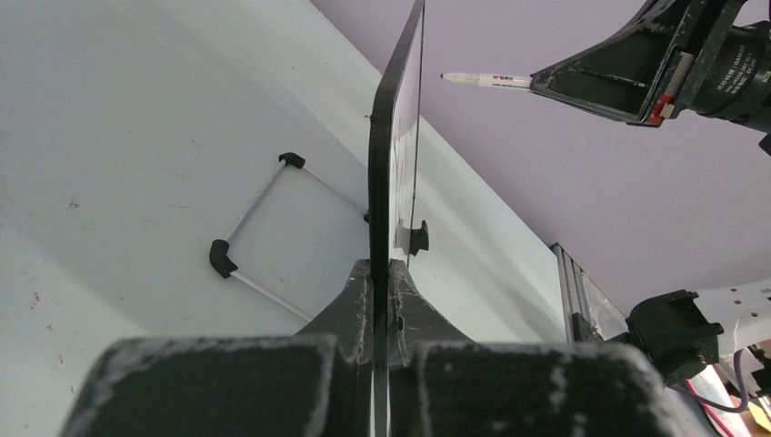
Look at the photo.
What's the approach-axis offset to the white marker from the fingertips in inches?
Answer: 7.7 inches from the fingertips.
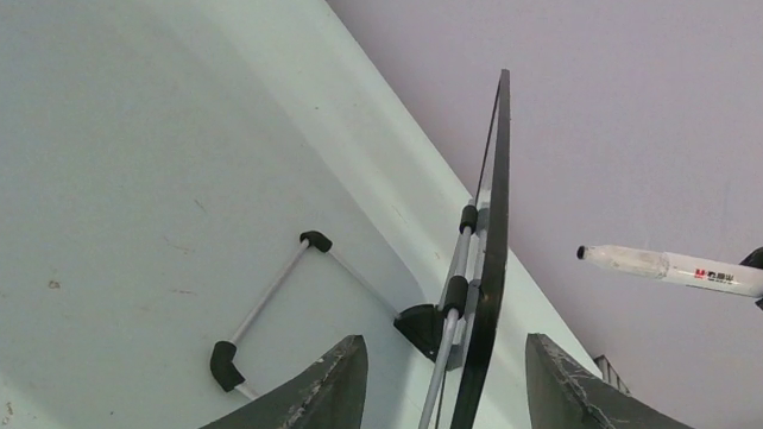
What's the approach-axis offset to the white marker from the fingertips in inches?
Answer: 1.2 inches from the fingertips.
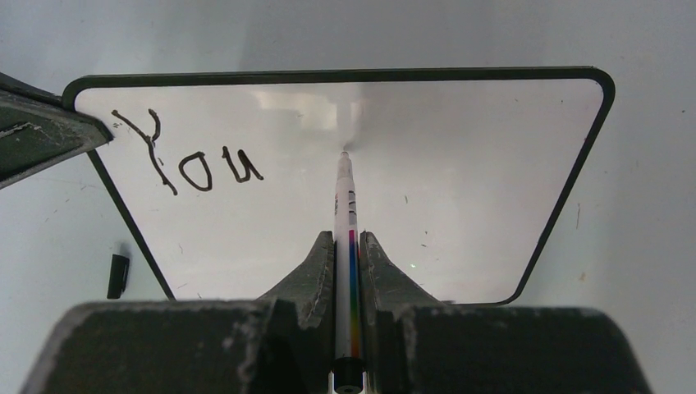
What's the approach-axis offset to the whiteboard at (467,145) from the fingertips in inches?
Answer: 2.8 inches from the fingertips.
